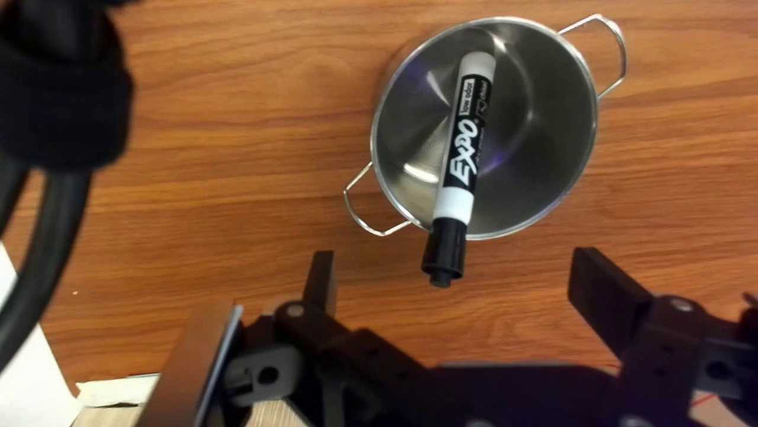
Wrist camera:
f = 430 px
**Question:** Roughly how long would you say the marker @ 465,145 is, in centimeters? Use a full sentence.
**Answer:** From one end to the other, the marker @ 465,145 is roughly 11.8 cm.

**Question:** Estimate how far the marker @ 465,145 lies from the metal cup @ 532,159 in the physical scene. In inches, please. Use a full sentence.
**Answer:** The distance of the metal cup @ 532,159 from the marker @ 465,145 is about 1.7 in.

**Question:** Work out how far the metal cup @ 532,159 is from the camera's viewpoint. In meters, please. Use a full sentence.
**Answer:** From where the picture was taken, the metal cup @ 532,159 is about 0.228 m away.

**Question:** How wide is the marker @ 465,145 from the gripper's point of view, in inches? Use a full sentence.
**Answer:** From the image, the width of the marker @ 465,145 is estimated at 0.6 in.

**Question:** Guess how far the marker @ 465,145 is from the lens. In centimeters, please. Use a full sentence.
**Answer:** The z-distance from the camera to the marker @ 465,145 is 20.8 cm.

